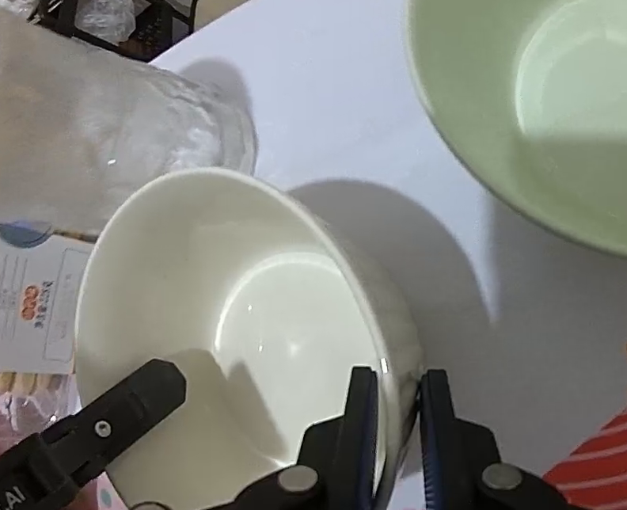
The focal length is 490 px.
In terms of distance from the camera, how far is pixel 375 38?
0.581 ft

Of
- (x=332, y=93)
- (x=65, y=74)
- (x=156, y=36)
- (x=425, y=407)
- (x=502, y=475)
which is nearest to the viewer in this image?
(x=502, y=475)

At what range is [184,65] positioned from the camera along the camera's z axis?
23.4cm

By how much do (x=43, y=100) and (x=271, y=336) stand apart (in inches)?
4.36

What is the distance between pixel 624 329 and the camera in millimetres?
126

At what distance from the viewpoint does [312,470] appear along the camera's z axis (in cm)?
8.1

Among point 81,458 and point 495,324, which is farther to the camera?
point 495,324

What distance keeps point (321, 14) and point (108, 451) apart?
0.604 ft

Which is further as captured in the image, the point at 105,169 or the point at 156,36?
the point at 156,36

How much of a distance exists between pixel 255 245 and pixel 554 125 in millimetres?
108

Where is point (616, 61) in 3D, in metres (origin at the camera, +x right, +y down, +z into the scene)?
(0.097, -0.066, 0.129)

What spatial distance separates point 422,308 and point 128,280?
0.325ft

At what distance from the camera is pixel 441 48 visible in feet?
0.358

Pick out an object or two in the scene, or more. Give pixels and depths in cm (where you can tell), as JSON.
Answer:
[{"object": "clear glass jug", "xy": [84, 127]}, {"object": "cream ribbed bowl", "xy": [250, 310], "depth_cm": 17.8}]

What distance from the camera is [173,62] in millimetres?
239

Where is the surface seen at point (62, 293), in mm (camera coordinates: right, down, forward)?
(-140, 20, 243)

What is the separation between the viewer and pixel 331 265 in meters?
0.160

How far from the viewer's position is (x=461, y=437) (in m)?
0.089
